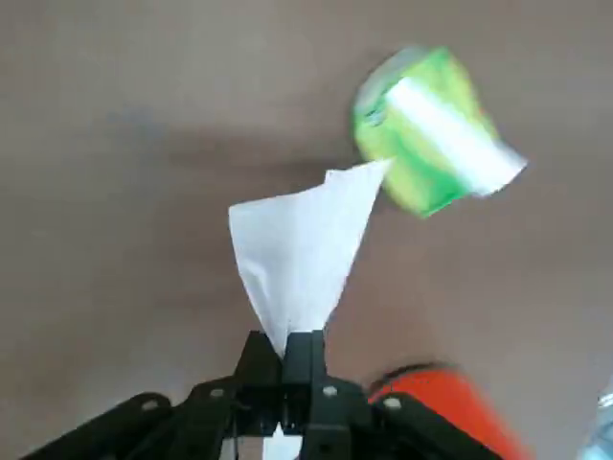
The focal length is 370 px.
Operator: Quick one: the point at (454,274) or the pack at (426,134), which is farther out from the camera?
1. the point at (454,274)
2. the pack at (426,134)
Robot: 1. the point at (454,274)
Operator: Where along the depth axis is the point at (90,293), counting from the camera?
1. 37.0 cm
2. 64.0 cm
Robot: 1. 37.0 cm
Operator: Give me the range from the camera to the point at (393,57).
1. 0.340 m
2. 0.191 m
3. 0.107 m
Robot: 1. 0.340 m
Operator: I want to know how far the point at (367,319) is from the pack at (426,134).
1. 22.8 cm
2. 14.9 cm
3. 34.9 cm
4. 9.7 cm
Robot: 1. 22.8 cm
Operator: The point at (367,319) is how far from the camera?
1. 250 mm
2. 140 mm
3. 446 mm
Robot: 3. 446 mm
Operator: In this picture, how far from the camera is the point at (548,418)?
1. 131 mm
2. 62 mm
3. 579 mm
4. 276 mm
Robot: 3. 579 mm
